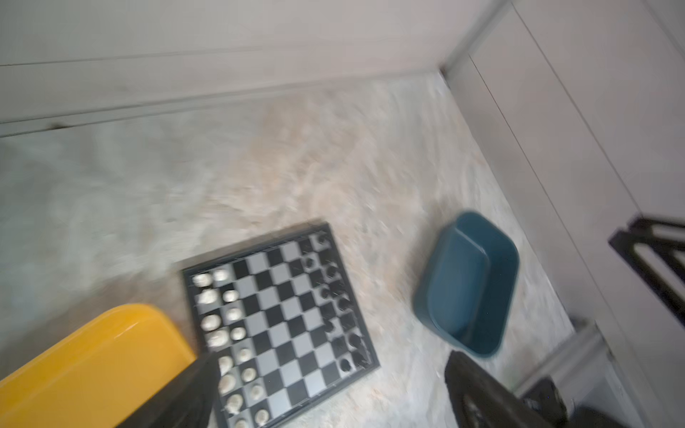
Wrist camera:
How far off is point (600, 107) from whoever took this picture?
Roughly 47.8 cm.
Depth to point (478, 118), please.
Roughly 68.7 cm.
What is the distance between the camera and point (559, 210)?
Roughly 58.5 cm.
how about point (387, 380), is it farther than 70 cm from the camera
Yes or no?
No.
